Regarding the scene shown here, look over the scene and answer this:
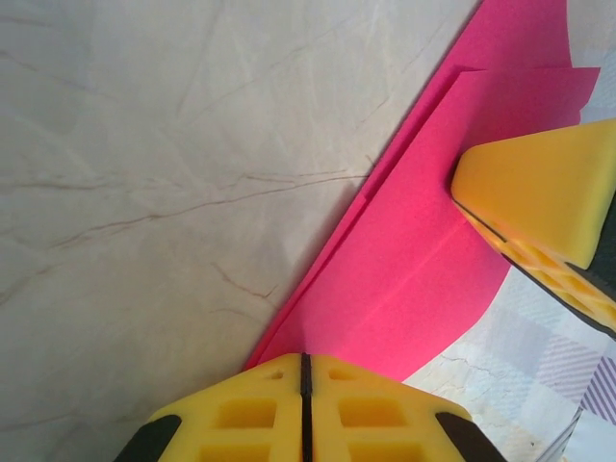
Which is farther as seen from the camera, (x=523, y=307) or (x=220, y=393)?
(x=523, y=307)

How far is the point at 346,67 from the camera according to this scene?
7.4 centimetres

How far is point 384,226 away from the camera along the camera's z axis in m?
0.10

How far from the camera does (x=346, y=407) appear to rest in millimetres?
70

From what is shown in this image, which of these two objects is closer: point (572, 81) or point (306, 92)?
point (306, 92)

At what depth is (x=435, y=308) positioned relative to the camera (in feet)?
0.43

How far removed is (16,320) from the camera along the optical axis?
0.05m

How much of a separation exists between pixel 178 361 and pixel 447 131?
86 mm

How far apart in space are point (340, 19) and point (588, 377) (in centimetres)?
60.8

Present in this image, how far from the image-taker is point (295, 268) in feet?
0.27

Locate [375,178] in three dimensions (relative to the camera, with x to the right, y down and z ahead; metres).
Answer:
(0.017, -0.013, 0.090)

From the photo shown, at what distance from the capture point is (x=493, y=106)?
0.367 feet

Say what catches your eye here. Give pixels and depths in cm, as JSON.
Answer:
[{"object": "paper", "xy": [433, 260], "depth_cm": 12.0}]

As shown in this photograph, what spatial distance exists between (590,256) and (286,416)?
72mm

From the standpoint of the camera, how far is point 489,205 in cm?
9.8

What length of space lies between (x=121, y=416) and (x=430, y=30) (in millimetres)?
103

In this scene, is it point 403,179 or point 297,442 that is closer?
point 297,442

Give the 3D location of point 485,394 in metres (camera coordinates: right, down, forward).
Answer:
(0.103, 0.092, 0.212)
